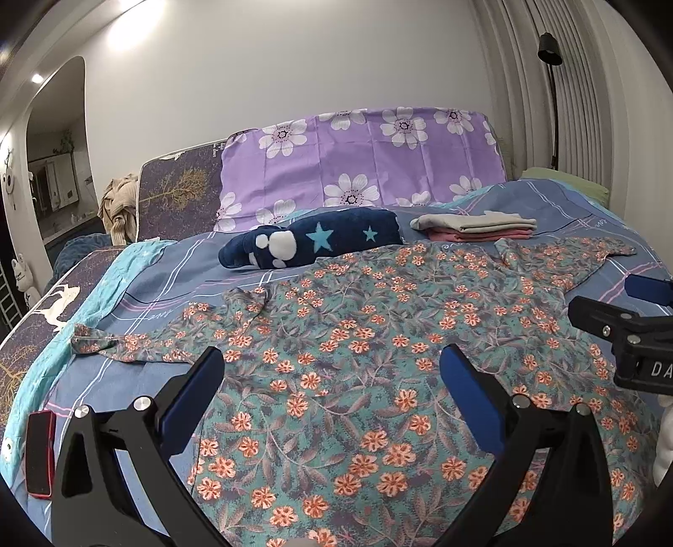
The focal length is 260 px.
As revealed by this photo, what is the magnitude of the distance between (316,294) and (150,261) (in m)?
0.572

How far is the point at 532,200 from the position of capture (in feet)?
2.255

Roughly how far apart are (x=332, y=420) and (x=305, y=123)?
1273 millimetres

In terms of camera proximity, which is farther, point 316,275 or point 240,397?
point 316,275

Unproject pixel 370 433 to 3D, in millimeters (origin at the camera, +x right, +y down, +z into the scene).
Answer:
(29, 125, 173)

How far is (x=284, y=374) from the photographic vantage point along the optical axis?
243 millimetres

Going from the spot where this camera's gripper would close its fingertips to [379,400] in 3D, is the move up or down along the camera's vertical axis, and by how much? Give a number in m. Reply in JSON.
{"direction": "down", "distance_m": 0.067}

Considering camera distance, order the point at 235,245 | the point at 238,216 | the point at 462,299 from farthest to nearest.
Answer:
the point at 238,216
the point at 235,245
the point at 462,299

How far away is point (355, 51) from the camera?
104.3cm

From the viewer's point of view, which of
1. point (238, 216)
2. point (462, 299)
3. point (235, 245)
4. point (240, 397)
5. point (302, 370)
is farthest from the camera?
point (238, 216)

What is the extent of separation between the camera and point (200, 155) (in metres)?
1.112

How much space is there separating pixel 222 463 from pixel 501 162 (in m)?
1.594

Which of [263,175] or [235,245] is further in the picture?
[263,175]

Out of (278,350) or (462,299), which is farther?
(462,299)

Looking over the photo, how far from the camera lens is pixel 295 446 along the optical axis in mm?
170

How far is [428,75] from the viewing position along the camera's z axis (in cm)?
111.7

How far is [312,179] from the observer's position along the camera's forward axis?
110.5cm

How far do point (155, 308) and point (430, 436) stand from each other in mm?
579

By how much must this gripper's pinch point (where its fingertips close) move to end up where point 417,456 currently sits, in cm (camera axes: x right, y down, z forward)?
(6.2, 10.0, 1.7)

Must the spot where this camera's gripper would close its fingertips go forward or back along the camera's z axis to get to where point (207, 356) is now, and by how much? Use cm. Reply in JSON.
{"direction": "back", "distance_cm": 3.8}

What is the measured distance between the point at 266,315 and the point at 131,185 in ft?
4.459

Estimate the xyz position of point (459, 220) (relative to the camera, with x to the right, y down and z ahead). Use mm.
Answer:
(262, -111, 485)

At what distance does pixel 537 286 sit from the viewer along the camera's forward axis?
0.275m

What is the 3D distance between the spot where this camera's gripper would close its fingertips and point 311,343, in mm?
153

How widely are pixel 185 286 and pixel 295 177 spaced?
736mm

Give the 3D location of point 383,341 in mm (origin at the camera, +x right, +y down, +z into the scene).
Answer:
(54, 73, 269)

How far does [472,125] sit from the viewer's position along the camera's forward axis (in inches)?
43.88
